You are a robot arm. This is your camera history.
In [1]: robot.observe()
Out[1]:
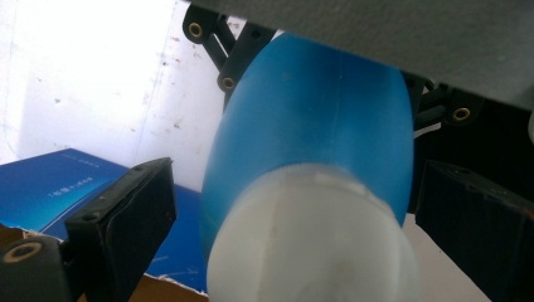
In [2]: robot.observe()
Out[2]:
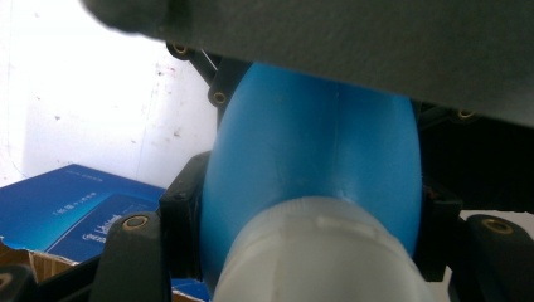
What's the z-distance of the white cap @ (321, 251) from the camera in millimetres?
The camera is 50 mm from the white cap @ (321, 251).
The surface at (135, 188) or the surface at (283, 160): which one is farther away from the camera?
Looks like the surface at (135, 188).
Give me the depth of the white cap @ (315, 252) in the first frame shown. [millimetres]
Its depth is about 51 mm.
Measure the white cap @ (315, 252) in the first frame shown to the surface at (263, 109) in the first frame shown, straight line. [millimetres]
40 mm
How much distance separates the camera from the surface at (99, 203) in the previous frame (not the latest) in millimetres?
The surface at (99, 203) in the previous frame (not the latest) sits about 71 mm away.
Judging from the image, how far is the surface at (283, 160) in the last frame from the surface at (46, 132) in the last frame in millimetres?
Roughly 409 mm in a straight line.
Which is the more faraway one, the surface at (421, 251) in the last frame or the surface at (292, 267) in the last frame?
The surface at (421, 251) in the last frame, I'd say.
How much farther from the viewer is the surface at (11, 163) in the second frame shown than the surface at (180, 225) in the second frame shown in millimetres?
289 mm, approximately.
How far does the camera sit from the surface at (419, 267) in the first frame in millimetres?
Somewhere near 381 mm.
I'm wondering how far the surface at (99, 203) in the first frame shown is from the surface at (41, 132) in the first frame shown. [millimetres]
It's about 382 mm.
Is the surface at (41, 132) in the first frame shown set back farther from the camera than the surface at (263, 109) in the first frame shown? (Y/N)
Y.
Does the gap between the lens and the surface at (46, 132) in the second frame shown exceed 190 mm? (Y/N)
Y.
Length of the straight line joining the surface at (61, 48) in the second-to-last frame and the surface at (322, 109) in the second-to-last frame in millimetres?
Close to 388 mm.
